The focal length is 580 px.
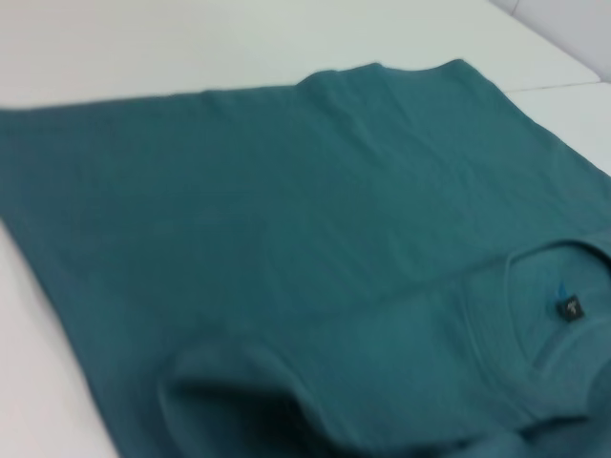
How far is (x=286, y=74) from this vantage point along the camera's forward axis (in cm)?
54.1

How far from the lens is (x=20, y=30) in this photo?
1.498 ft

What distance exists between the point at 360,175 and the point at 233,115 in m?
0.11

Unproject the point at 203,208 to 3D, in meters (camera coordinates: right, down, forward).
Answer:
(-0.060, -0.015, 0.367)

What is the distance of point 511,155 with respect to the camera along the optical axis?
1.815 ft

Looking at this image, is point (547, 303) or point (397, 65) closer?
point (547, 303)

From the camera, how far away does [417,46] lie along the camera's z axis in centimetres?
70.5

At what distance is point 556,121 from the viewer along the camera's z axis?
666 millimetres

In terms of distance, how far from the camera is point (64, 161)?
1.184 feet

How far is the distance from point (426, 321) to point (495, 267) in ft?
0.30

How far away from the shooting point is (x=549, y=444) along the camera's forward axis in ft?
1.03

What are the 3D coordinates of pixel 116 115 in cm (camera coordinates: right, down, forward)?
(-12.8, -8.2, 41.2)

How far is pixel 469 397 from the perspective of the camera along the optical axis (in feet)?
1.05

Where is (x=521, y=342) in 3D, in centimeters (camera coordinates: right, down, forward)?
(13.8, 6.8, 36.4)

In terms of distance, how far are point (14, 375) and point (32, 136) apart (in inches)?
6.76

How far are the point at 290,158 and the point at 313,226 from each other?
0.07 meters

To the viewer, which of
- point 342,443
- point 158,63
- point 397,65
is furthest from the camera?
point 397,65

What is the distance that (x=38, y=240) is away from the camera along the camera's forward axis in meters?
0.31

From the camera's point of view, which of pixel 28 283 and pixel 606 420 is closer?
pixel 28 283

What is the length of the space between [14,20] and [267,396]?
0.37m

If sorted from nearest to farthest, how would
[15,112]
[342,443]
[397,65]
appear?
[342,443], [15,112], [397,65]

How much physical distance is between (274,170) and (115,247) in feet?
0.46
